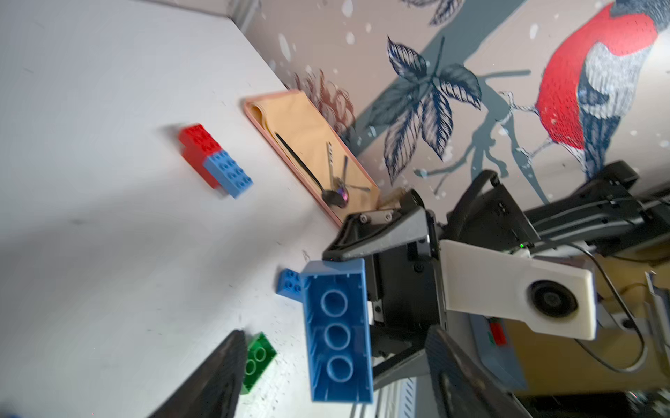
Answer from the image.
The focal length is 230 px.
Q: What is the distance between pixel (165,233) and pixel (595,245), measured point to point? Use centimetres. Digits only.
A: 56.9
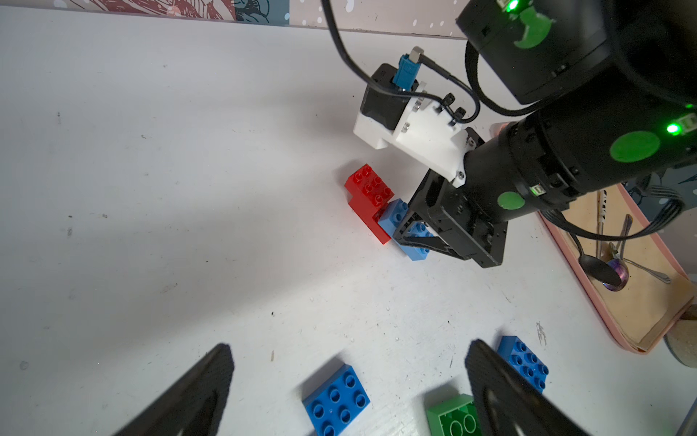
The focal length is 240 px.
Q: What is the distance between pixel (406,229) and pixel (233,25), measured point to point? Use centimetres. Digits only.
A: 37.5
